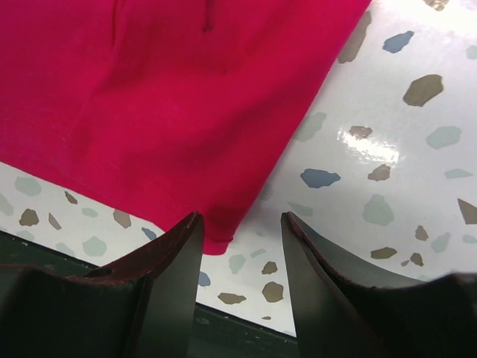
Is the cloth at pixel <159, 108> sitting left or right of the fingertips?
Hmm, left.

